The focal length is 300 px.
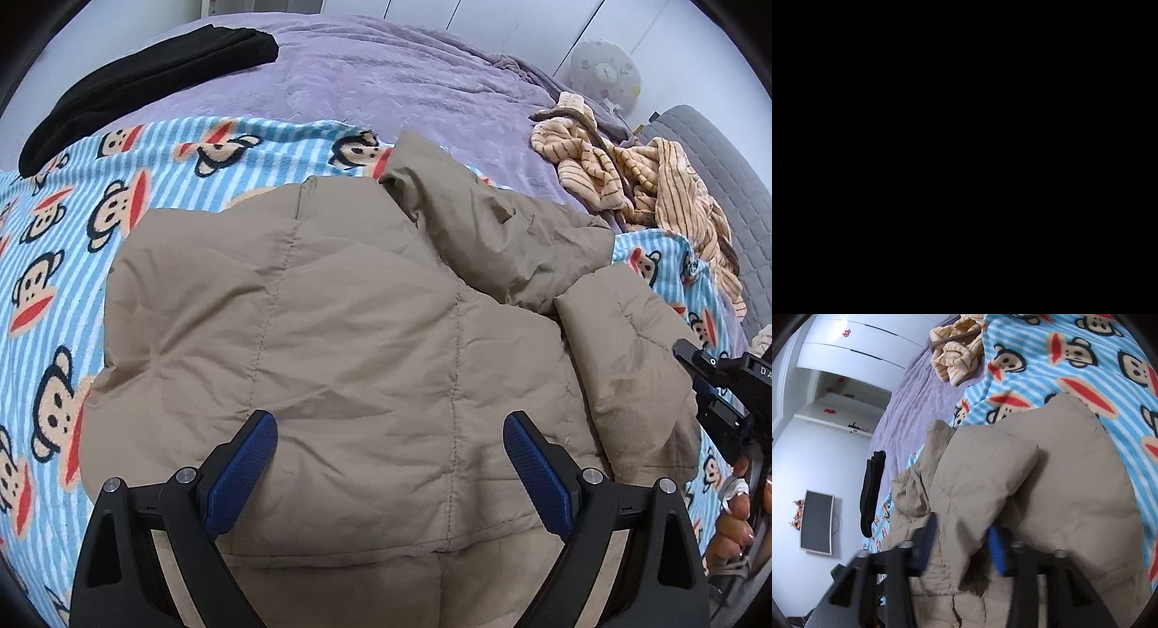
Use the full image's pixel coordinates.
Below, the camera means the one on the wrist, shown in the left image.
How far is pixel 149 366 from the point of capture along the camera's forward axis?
10.4 centimetres

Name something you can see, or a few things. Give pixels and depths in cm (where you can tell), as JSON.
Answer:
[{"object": "black garment", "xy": [145, 77]}, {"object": "large tan puffer jacket", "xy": [367, 328], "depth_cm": 13.7}, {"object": "purple bedspread", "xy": [387, 77], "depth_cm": 36.2}, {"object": "crumpled yellow striped garment", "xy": [642, 179]}, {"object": "blue striped monkey-print blanket", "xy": [59, 271]}]

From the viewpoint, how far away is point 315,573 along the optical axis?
9.6 cm

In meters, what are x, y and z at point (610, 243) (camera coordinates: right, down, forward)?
(0.215, -0.084, 0.221)

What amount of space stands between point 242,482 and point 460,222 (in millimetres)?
184

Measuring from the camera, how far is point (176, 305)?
0.376 feet

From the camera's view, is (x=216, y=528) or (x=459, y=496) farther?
(x=459, y=496)

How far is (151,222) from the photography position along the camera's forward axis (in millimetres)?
112

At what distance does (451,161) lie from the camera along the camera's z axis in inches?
7.80

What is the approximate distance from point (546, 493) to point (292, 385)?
4.04 inches

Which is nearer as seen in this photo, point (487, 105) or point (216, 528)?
point (216, 528)

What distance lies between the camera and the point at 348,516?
4.13 inches

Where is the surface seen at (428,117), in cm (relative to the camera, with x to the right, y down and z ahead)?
(5.6, -30.4, 34.5)

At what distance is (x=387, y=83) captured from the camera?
352 millimetres

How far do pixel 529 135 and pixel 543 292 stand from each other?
433 millimetres

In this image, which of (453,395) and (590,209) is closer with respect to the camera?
(453,395)

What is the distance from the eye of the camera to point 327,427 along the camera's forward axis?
11.9 centimetres
